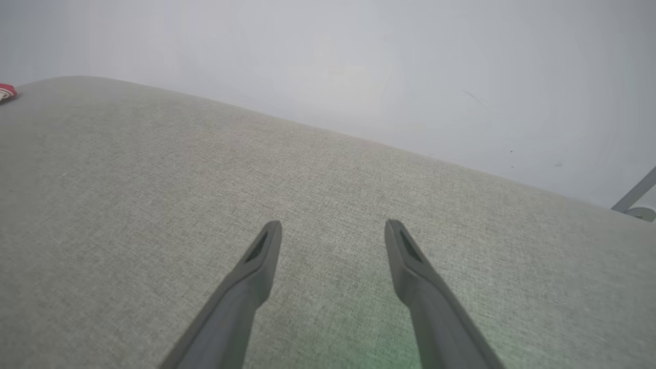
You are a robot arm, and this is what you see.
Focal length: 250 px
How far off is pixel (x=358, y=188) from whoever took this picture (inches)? 8.9
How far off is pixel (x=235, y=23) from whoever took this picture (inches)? 15.7
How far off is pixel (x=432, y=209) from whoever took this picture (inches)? 8.4
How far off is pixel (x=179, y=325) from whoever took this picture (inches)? 5.2
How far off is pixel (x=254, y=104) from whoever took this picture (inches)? 19.1
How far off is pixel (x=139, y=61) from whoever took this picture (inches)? 20.8
